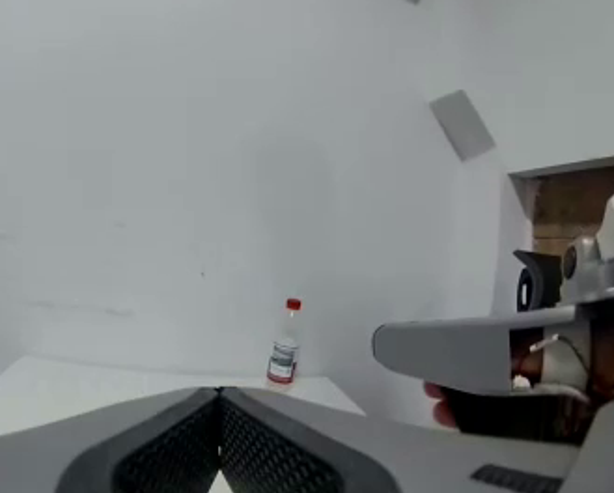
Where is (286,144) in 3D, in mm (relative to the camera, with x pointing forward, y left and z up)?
(734, 47, 272)

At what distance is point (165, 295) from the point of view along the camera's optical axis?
23.98 inches

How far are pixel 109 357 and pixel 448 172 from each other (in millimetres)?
1204

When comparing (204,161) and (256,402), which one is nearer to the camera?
(256,402)

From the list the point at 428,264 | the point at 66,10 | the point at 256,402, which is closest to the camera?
the point at 256,402

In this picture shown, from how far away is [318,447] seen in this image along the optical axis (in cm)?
6.6

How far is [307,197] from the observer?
29.95 inches

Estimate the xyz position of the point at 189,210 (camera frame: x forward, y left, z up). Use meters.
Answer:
(0.630, 0.278, 0.089)

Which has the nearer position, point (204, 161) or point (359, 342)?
point (204, 161)

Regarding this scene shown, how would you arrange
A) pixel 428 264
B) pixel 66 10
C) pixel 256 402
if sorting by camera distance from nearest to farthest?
pixel 256 402 < pixel 66 10 < pixel 428 264

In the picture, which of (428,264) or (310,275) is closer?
(310,275)

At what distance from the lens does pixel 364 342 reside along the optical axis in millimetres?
855

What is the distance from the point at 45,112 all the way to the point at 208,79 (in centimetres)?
44.0

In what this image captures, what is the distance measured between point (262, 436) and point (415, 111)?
3.521 ft

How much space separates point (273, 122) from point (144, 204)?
402 mm

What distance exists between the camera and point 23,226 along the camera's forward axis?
17.68 inches

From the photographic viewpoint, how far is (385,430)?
78mm

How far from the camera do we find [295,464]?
0.065m

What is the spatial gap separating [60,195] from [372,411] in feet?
3.669

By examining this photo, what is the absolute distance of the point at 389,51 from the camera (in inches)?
35.35

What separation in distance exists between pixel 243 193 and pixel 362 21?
30.22 inches

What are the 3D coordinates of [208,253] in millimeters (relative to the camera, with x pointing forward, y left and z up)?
(652, 237, -17)

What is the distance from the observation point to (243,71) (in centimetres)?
68.1
